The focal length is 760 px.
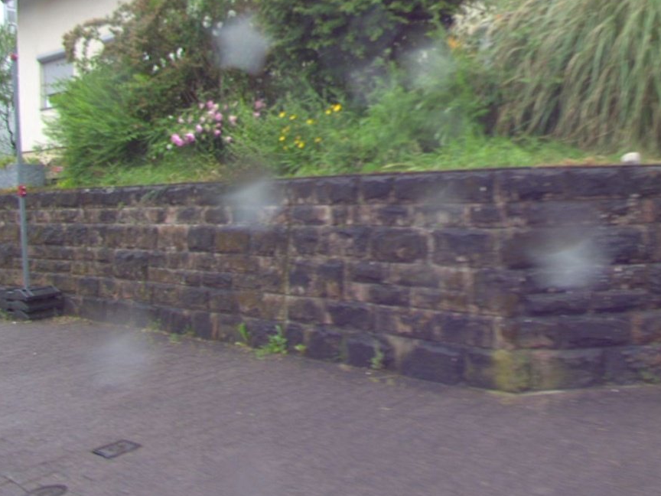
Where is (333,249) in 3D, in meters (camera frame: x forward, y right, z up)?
(6.09, 0.04, -0.01)

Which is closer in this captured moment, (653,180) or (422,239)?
(653,180)

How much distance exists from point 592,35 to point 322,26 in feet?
9.18

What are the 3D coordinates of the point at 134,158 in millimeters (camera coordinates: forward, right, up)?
(10043, -2441, 1114)

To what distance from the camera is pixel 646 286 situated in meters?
4.95

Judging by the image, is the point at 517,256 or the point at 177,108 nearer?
the point at 517,256

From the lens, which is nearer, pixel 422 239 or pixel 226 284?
pixel 422 239

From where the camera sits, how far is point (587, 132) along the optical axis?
19.6ft

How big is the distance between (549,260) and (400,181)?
129cm

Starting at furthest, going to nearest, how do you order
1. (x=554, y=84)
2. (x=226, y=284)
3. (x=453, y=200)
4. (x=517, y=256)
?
(x=226, y=284) > (x=554, y=84) > (x=453, y=200) > (x=517, y=256)

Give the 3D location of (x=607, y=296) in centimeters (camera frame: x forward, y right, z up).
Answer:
(492, 184, -32)

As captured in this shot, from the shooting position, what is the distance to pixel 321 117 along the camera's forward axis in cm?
775

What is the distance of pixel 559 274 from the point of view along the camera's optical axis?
4899 mm

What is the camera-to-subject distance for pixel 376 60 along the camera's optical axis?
8.13 metres

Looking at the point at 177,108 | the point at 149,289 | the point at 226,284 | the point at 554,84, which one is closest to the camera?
the point at 554,84

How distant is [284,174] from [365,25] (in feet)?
5.41

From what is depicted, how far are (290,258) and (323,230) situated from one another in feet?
1.47

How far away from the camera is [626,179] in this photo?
4.97 metres

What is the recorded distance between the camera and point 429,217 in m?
5.40

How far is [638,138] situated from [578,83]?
0.67m

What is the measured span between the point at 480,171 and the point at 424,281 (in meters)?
0.87

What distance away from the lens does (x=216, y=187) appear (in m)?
7.25

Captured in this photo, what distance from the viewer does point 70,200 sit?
30.7ft
